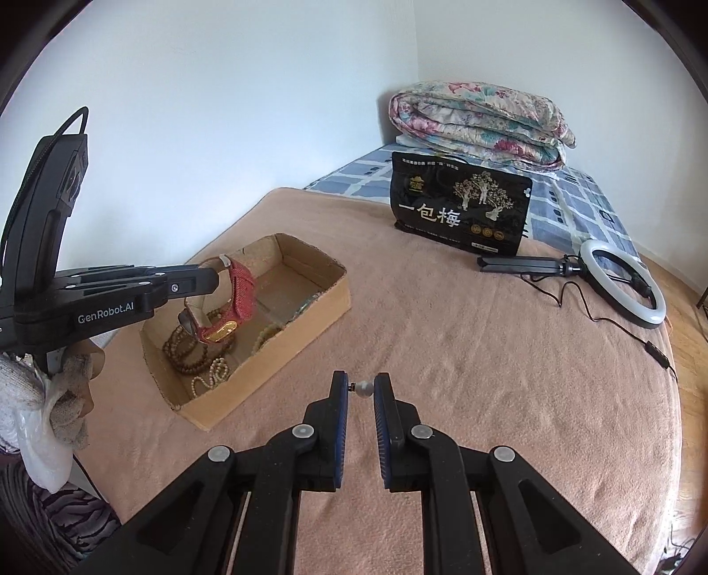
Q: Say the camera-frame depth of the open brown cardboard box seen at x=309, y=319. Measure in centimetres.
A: Along the camera's viewing axis, the open brown cardboard box seen at x=309, y=319 is 30.1cm out.
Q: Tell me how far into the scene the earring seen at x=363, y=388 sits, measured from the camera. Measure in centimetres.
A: Judging by eye, the earring seen at x=363, y=388 is 12.4cm from the camera.
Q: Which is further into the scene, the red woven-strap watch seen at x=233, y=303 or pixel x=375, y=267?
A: In this photo, of the red woven-strap watch seen at x=233, y=303 and pixel x=375, y=267, the more distant one is pixel x=375, y=267.
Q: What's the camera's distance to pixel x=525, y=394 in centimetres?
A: Pixel x=525, y=394 appears at a camera distance of 25.6cm.
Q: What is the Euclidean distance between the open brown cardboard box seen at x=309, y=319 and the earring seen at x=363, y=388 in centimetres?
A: In the real scene, the open brown cardboard box seen at x=309, y=319 and the earring seen at x=363, y=388 are separated by 18.7cm, point to point.
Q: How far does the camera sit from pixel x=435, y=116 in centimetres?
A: Seen from the camera, pixel x=435, y=116 lies at a depth of 83.5cm.
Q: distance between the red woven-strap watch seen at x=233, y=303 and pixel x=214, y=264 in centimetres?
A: The distance separating the red woven-strap watch seen at x=233, y=303 and pixel x=214, y=264 is roughly 4.7cm.
